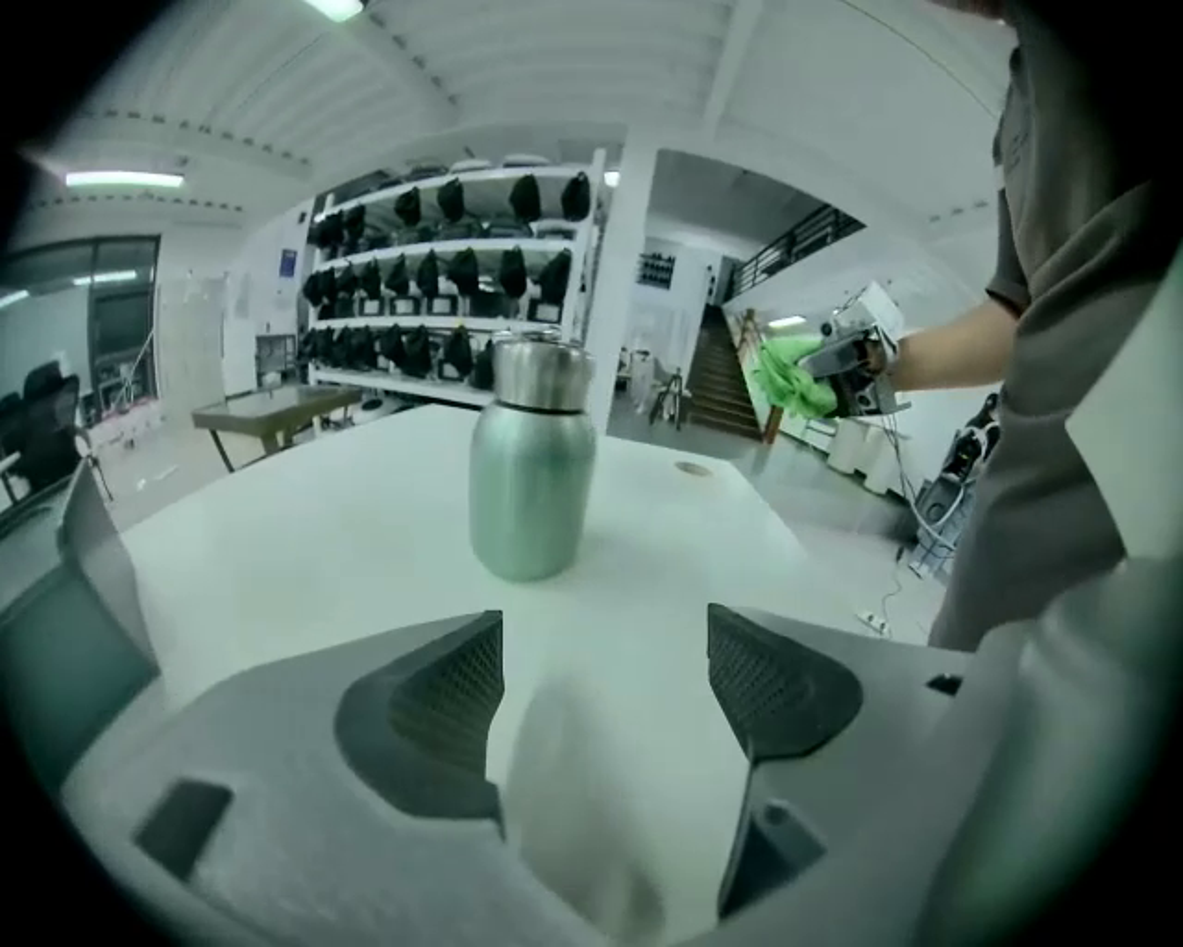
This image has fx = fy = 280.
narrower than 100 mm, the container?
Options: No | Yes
Yes
